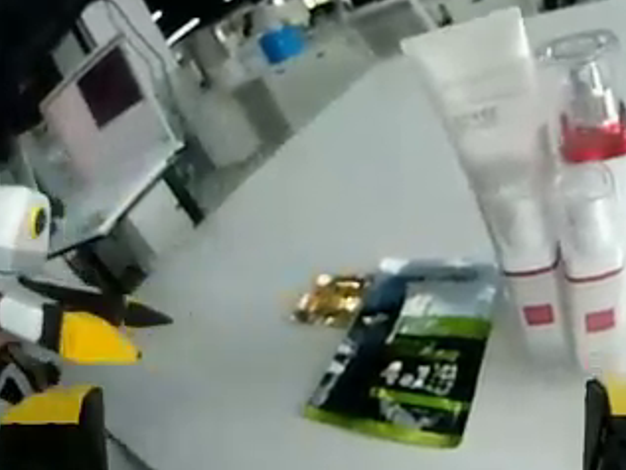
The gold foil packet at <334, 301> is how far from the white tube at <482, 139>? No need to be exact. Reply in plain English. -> Around 22cm.
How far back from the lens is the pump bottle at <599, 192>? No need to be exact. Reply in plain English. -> 13cm or so.
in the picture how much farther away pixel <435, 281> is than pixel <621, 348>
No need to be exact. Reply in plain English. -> Roughly 15cm farther from the camera.
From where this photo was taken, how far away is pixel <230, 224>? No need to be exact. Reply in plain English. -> 67cm.
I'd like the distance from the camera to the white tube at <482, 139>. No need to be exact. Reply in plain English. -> Around 19cm.
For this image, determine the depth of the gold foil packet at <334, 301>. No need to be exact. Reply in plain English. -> It's roughly 37cm from the lens.
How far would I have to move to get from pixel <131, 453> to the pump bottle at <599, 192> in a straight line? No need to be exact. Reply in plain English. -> Looks like 40cm.
